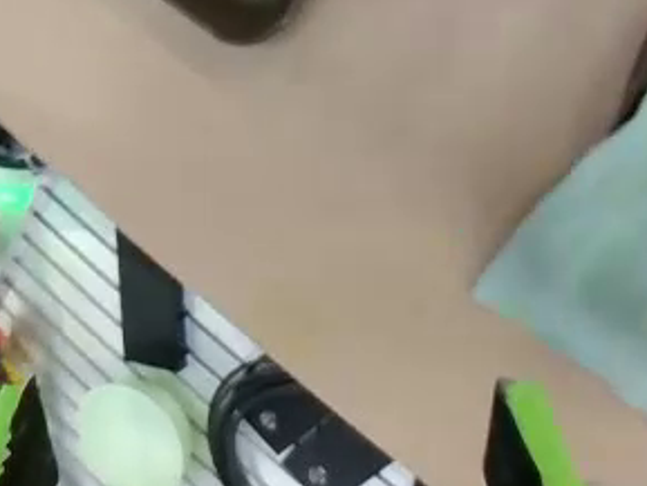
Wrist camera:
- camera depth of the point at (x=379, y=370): 47.8 cm
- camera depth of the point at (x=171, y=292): 69.3 cm
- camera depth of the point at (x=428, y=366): 46.5 cm
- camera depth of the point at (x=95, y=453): 72.6 cm
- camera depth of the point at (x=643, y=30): 37.1 cm
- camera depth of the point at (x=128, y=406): 69.8 cm
